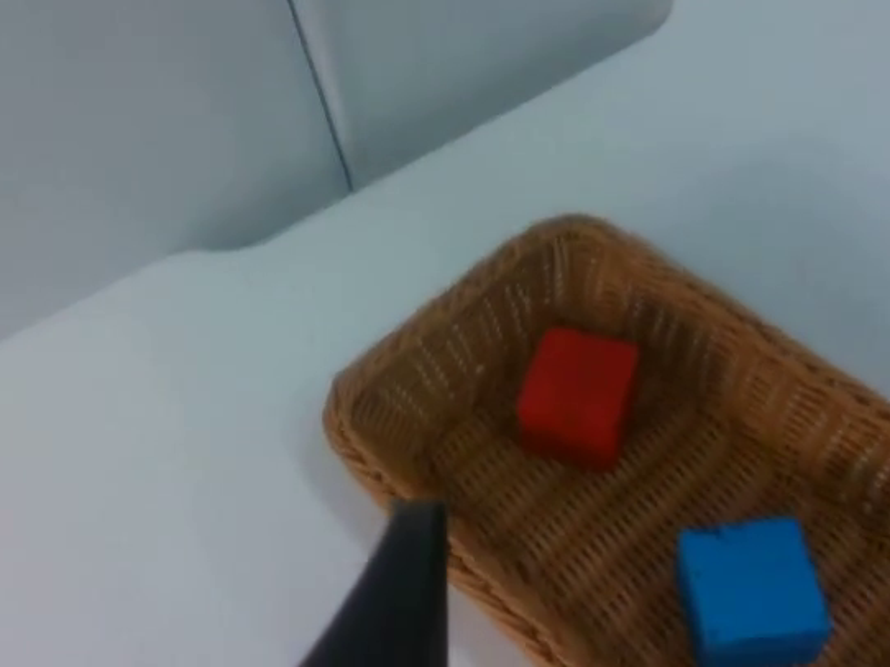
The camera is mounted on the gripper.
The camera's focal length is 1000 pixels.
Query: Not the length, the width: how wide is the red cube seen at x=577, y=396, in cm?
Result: about 5.1 cm
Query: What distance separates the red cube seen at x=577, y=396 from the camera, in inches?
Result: about 19.0 in
